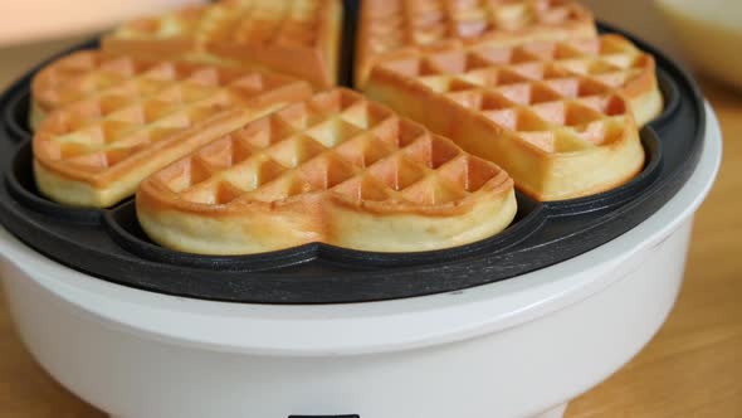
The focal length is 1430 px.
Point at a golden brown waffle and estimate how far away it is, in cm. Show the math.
Position in the image: (325, 184)
Edge pixels: (140, 192), (509, 180)
Size in the image = √((509 − 140)² + (192 − 180)²) = 369 px
True size ≈ 8.8 cm
Depth = focal length × true size ÷ size in the image = 1430 × 8.8 ÷ 369 = 34.1 cm
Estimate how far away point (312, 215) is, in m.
0.34
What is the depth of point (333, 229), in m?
0.34
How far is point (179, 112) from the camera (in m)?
0.39
